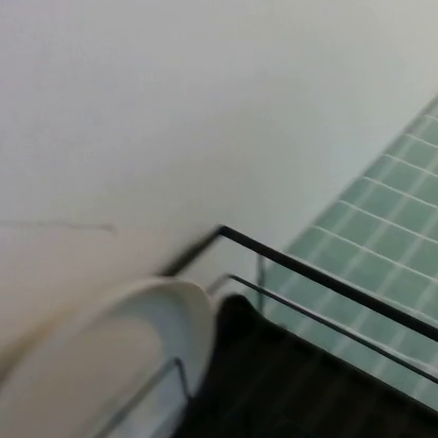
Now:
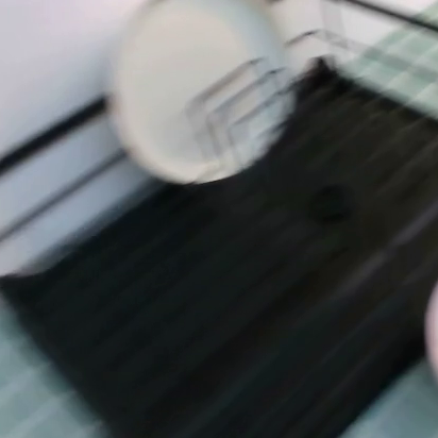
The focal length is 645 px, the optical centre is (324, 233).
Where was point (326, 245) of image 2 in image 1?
out of view
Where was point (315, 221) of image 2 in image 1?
out of view
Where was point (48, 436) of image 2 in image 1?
out of view
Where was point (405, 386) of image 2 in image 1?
out of view
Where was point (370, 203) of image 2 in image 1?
out of view
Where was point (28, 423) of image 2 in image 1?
out of view
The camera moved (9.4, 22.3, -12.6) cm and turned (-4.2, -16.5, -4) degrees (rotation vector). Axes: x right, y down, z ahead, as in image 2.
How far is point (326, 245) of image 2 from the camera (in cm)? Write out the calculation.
Same point in image 1: out of view, so can't triangulate
Estimated depth ~ 54.1 cm
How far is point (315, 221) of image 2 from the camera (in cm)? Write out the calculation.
Same point in image 1: out of view, so can't triangulate
Estimated depth ~ 56.3 cm
